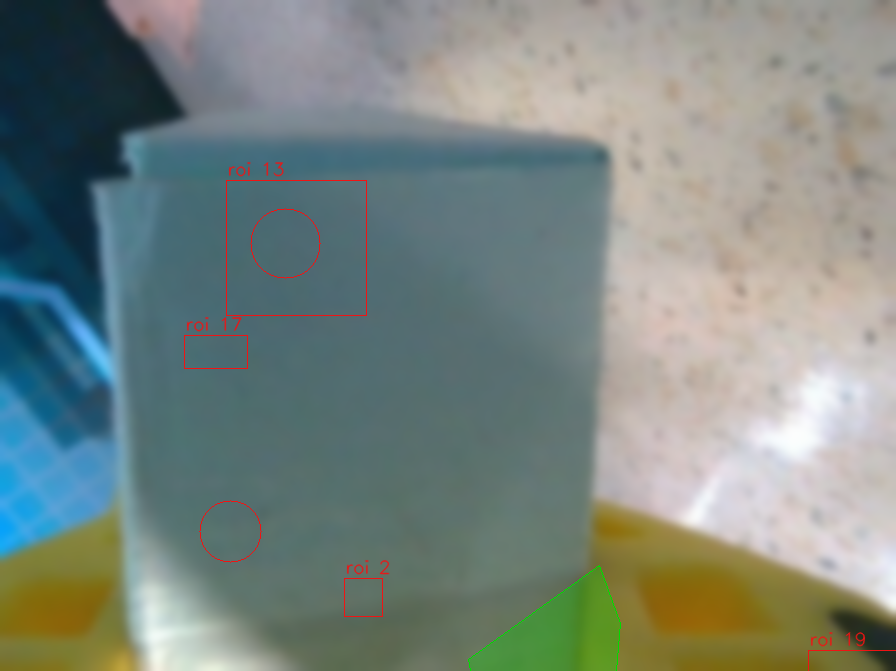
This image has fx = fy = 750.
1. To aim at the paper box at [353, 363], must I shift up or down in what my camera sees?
up
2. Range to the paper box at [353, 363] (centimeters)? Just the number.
5.7
